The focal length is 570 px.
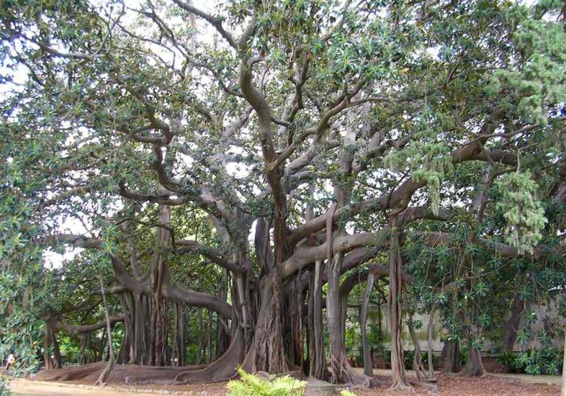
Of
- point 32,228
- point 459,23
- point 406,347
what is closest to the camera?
point 32,228

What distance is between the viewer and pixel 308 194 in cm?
966

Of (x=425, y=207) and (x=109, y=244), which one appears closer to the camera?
(x=109, y=244)

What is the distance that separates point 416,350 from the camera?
28.9 ft

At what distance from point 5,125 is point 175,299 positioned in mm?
5742

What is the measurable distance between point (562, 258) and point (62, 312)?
389 inches

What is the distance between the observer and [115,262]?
10.3 metres

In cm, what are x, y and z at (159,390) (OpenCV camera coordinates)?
(-195, 303, 894)

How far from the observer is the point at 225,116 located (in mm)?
10141

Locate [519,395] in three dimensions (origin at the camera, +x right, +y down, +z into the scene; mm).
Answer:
(3324, 2774, 7965)

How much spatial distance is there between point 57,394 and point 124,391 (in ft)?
3.25

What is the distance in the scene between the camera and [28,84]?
267 inches

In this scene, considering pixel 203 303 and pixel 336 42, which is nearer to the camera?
pixel 336 42

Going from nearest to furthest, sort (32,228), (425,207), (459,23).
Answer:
1. (32,228)
2. (459,23)
3. (425,207)

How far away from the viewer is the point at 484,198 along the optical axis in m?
7.48

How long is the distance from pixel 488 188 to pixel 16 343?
5.56 meters

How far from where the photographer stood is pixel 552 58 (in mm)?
5434

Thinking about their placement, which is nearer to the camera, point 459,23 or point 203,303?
point 459,23

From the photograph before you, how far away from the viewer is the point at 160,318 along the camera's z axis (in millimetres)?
10820

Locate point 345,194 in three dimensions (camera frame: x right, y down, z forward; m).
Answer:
(0.95, -0.06, 8.63)

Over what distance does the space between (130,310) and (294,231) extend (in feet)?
12.6

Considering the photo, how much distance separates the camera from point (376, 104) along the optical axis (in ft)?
29.1

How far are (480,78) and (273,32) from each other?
267 centimetres
